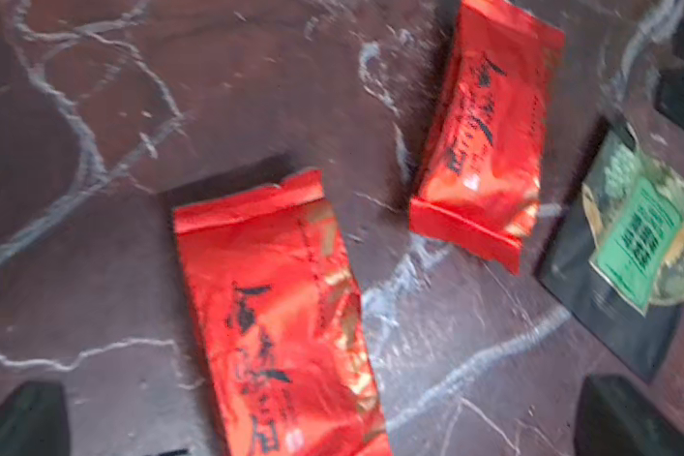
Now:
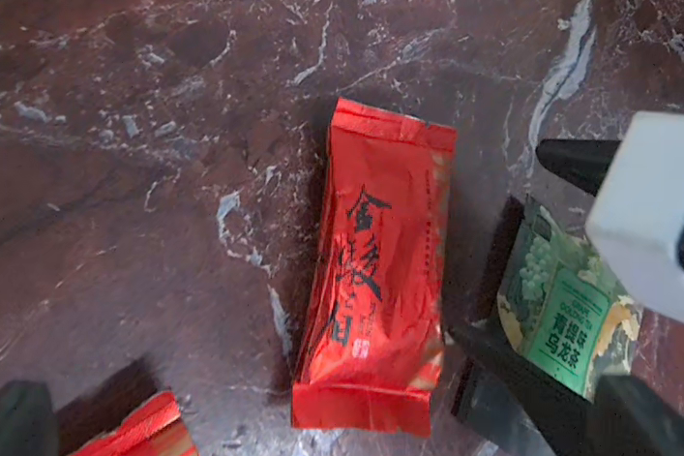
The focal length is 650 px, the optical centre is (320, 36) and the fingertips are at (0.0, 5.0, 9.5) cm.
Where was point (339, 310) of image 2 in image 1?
[457, 145]
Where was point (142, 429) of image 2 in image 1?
[294, 196]
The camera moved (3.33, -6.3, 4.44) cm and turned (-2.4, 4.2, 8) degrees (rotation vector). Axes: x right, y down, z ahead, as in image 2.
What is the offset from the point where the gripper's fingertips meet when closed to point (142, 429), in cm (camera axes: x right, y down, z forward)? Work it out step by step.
In image 1: (294, 196)
Lens distortion: small
With the camera's turn undone = (294, 196) rotated by (2.4, -4.2, -8) degrees = (267, 173)
Parallax in y = 173 − 429 = -256 px
Pixels from centre = 173 − 36 = 137 px
Depth = (focal length × move down − pixels from centre × move ahead) / parallax = (650 × (-6.3) − 137 × 4.44) / (-256) = (-4095 − 608.28) / (-256) = -4703.28 / (-256) = 18.4 cm
Right of the camera ≈ -5.0 cm
Down from the camera ≈ 10.4 cm
Offset = (right, down, depth) − fingertips = (-5.0, 10.4, 18.4) − (0.0, 5.0, 9.5) = (-5.0, 5.4, 8.9) cm
Is that point where the fingertips would close? no
